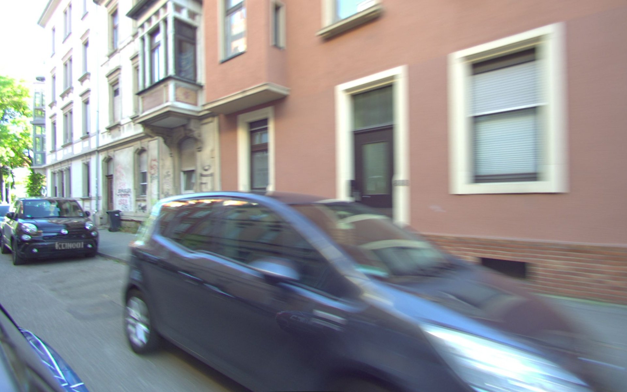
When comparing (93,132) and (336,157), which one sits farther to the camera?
(93,132)

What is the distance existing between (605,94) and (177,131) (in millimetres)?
10755

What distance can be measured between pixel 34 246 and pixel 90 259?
144 cm

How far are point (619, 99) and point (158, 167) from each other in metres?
12.4

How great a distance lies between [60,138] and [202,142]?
58.5 ft

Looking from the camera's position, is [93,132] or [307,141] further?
[93,132]

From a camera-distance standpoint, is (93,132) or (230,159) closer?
(230,159)

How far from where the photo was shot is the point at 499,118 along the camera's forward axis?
17.1ft

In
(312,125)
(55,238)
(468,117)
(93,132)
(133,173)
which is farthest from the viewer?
(93,132)

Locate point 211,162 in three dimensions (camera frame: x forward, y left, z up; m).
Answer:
(9.81, 2.94, 0.93)

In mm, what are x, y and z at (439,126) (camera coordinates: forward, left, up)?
(5438, -2186, 1114)

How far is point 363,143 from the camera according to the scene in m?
6.65

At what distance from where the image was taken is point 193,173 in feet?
37.2

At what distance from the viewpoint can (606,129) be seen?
4.13 m

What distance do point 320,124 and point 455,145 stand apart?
9.53 ft

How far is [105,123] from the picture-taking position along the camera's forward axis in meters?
16.1

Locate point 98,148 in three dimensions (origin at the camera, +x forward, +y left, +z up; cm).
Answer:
(1612, 1039, 221)

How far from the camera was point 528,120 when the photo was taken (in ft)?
16.2

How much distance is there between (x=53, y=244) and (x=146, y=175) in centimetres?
542

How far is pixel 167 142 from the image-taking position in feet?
36.7

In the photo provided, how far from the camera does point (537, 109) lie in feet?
15.9

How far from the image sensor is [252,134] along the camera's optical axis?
29.7ft

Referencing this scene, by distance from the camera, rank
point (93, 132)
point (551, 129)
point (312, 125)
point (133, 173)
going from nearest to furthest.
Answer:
point (551, 129)
point (312, 125)
point (133, 173)
point (93, 132)
